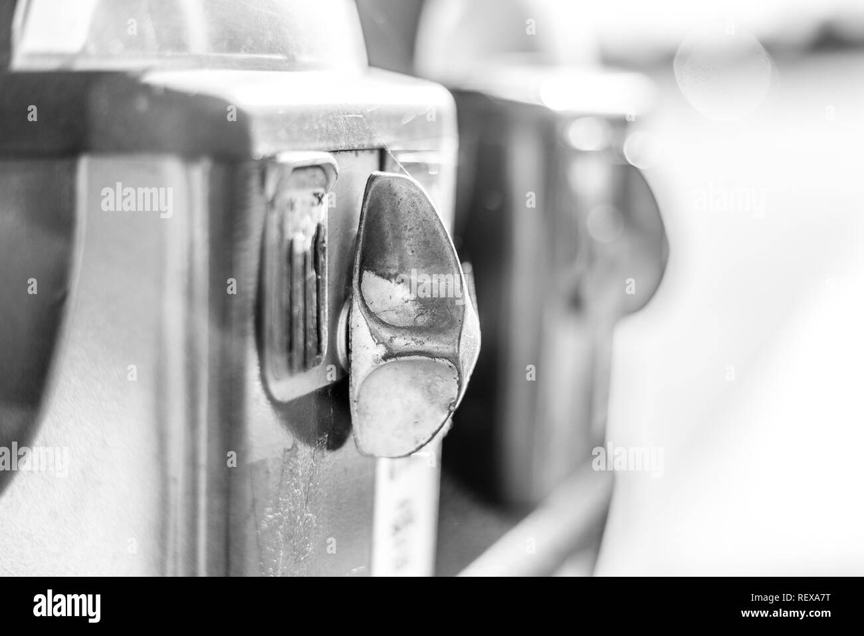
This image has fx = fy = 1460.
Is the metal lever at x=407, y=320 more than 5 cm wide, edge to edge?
No.
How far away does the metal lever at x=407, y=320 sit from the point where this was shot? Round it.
~33 cm.
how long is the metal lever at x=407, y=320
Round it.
~6 cm.
